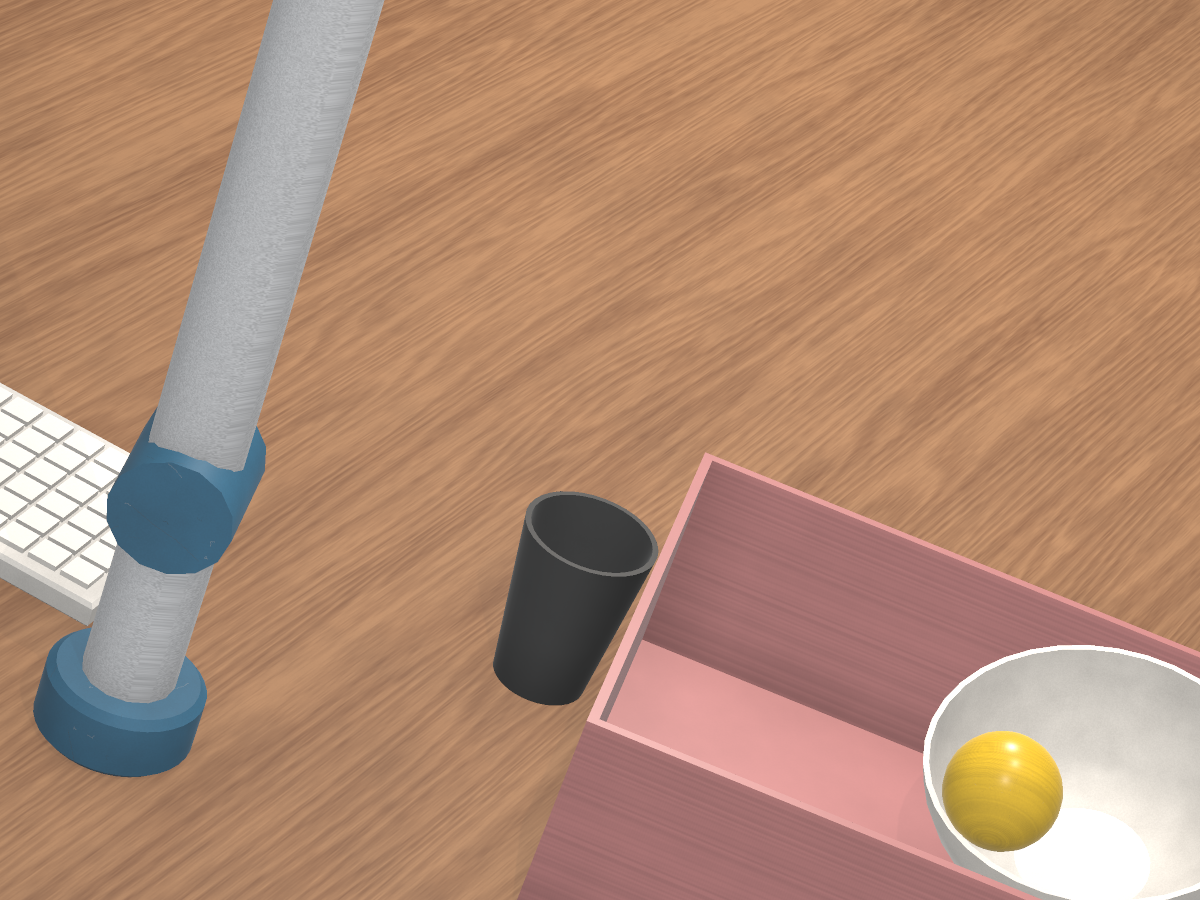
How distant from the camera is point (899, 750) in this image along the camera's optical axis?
6.775 ft

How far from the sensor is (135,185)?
7.558 ft

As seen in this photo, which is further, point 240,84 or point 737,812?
point 240,84

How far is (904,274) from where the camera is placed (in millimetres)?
2504

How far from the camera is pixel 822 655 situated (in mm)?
2055

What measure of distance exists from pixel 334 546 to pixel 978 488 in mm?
438

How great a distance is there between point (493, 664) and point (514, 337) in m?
0.324

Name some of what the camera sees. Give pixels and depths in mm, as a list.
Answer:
- ball (1002,791): 1842 mm

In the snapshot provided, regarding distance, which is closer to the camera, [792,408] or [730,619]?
[730,619]

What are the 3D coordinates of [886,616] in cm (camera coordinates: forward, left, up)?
(203.5, -14.7, -8.5)

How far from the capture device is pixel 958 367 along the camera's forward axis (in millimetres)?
2427

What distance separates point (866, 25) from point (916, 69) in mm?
58

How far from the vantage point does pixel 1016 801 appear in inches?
72.51

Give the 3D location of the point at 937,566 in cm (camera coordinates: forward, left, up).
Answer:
(201.4, -17.1, -5.9)

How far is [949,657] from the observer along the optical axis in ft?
6.686

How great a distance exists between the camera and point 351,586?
2.040 meters

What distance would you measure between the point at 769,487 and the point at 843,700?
0.129 m

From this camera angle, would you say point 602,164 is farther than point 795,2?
No
